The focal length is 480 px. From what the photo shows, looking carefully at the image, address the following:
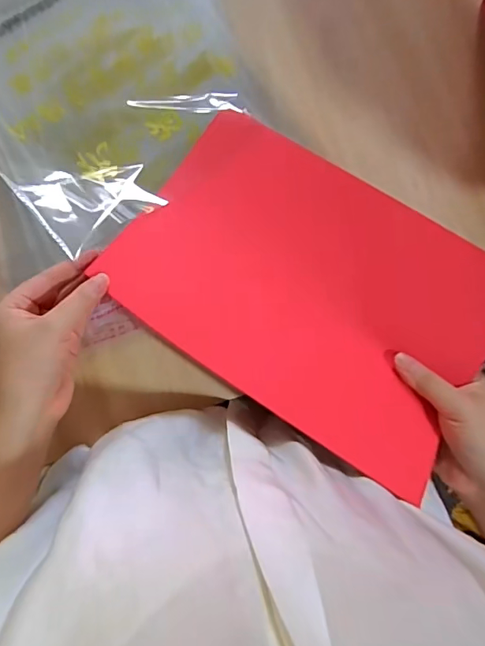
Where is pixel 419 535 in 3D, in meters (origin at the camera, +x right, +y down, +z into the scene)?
(0.100, 0.120, 0.314)

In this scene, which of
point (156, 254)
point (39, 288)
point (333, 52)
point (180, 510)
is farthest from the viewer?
point (333, 52)

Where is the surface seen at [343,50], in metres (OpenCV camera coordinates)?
(0.096, -0.264, 0.445)

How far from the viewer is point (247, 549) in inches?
9.99

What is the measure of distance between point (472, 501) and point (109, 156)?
1.328 feet

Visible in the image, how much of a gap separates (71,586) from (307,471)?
0.16m

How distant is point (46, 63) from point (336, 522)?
1.420 feet

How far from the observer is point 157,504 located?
0.950 ft

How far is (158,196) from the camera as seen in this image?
1.350 feet

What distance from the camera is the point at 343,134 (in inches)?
17.67

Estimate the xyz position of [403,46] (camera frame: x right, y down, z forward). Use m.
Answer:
(0.155, -0.270, 0.454)

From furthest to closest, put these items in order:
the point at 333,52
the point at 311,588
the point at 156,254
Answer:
the point at 333,52
the point at 156,254
the point at 311,588

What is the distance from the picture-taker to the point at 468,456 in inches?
15.50

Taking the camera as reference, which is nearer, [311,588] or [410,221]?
[311,588]

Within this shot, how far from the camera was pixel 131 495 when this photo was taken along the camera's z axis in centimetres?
29.3

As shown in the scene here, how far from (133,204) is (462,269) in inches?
10.92

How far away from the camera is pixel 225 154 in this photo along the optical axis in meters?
0.43

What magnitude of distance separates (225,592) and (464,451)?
0.778 ft

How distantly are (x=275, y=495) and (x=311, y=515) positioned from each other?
0.074 ft

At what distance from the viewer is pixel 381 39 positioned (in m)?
0.45

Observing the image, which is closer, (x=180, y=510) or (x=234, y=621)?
(x=234, y=621)

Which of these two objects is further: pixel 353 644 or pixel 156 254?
pixel 156 254

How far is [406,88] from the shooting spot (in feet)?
1.50
